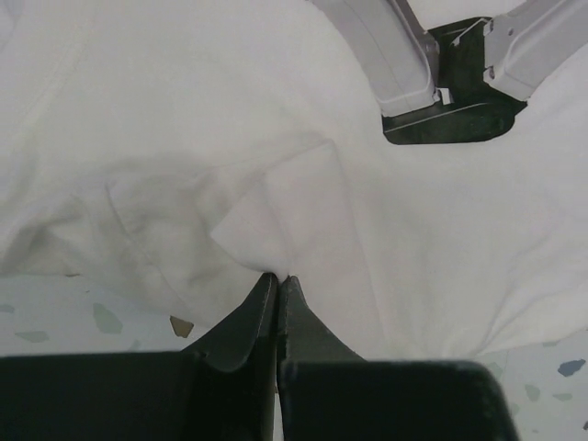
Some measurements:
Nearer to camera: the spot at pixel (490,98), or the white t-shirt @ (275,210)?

Closer: the white t-shirt @ (275,210)

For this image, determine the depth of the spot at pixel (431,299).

Estimated at 21 centimeters.

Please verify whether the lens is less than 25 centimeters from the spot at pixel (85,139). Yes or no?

Yes

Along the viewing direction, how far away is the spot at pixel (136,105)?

Roughly 17 centimeters from the viewpoint.

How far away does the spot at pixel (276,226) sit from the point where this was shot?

Around 16 centimeters.

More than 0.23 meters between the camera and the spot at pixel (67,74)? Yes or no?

No

